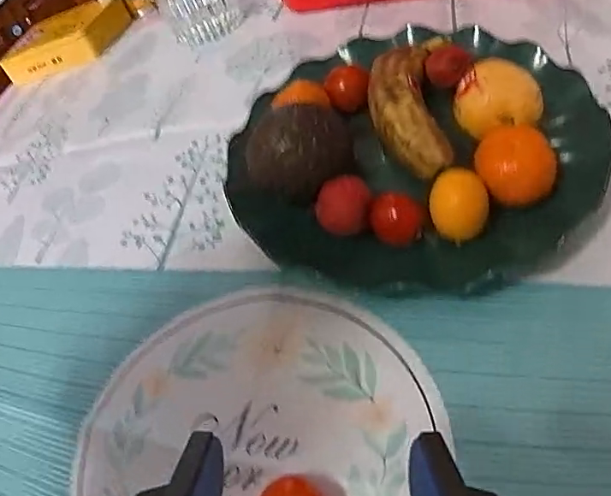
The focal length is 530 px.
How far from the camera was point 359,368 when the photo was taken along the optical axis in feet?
0.819

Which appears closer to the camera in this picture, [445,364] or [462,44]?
[445,364]

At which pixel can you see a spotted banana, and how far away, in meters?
(403,118), 0.293 meters

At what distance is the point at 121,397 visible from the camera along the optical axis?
0.278m

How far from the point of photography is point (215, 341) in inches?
11.15

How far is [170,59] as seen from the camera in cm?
52.5

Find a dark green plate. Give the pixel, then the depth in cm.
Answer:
(591, 149), 26.4 cm

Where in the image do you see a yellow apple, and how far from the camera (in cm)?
(497, 92), 27.3 cm

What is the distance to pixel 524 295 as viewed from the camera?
24.7cm

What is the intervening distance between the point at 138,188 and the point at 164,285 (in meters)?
0.110

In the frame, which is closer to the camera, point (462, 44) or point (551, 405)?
point (551, 405)

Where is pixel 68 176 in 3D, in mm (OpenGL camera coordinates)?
(-216, 70, -442)

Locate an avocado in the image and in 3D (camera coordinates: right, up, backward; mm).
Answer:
(299, 146), at (-4, 55, -282)

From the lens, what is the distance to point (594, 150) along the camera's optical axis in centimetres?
26.1

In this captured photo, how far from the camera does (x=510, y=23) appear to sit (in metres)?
0.403

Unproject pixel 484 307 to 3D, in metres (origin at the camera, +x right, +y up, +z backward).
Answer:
(0.090, -0.029, -0.250)

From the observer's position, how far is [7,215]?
0.442m

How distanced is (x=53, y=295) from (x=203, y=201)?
5.13 inches

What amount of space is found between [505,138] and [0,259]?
403mm

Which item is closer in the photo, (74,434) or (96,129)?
(74,434)

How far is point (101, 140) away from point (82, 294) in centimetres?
18.5
